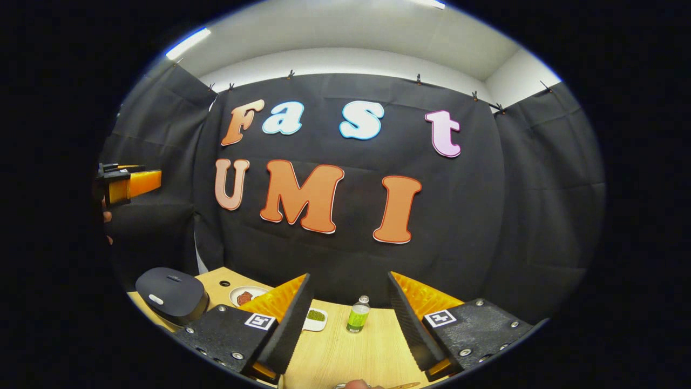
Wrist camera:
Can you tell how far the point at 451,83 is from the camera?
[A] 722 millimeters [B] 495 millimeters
A
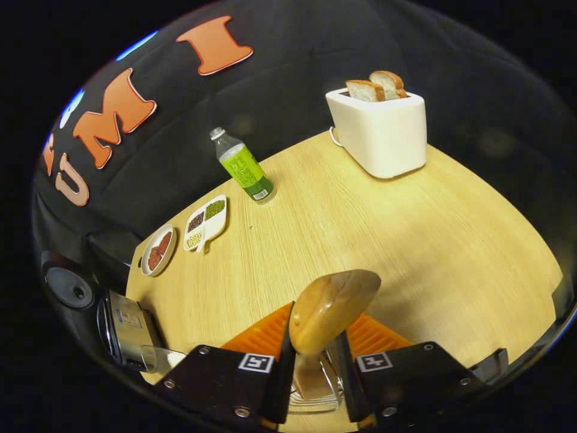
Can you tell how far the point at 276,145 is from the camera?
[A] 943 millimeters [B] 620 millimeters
B
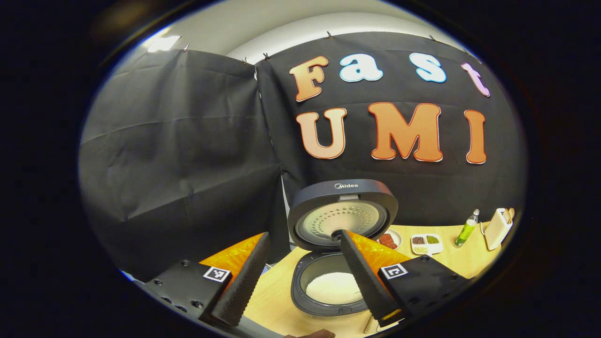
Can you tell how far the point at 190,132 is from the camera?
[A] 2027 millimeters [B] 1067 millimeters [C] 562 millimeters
C
